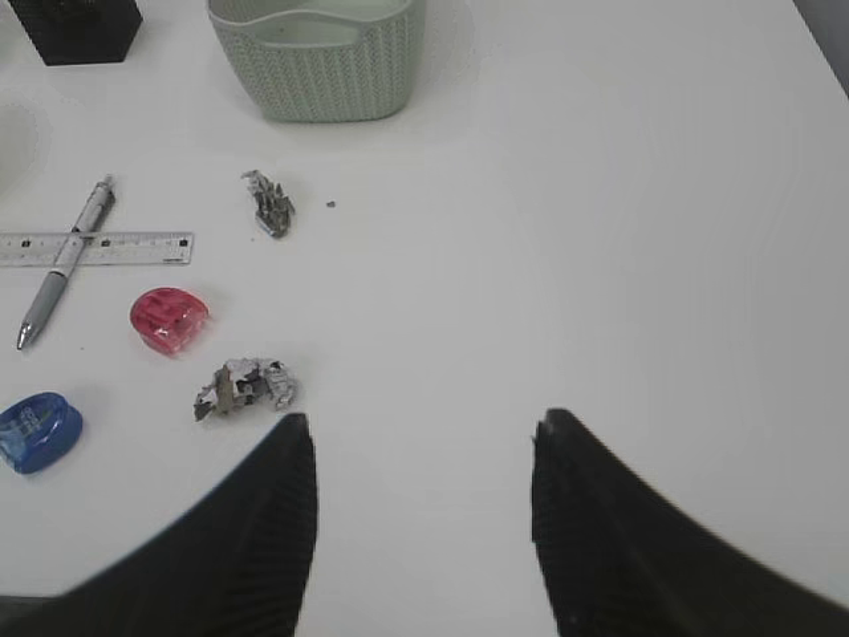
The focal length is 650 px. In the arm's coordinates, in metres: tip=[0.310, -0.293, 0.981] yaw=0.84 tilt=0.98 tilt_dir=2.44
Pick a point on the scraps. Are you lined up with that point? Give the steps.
Scraps: pixel (246, 385)
Spot straight below the gripper: (434, 593)
Error right in the image ~ -0.099 m
Error up in the image ~ 0.102 m
Image right, in the arm's axes = (cos(yaw), sin(yaw)) = (cos(0.84), sin(0.84)) = (0.667, 0.745)
Image up, in the arm's axes = (-sin(yaw), cos(yaw)) = (-0.745, 0.667)
Move = error right * image right + error up * image up = -0.099 * (0.667, 0.745) + 0.102 * (-0.745, 0.667) = (-0.142, -0.006) m
New position = tip + move = (0.310, -0.293) + (-0.142, -0.006) = (0.168, -0.299) m
Length of the move = sqrt((-0.142)**2 + (-0.006)**2) = 0.142 m
Lined up (within 0.02 m)? 0.142 >= 0.02, so no
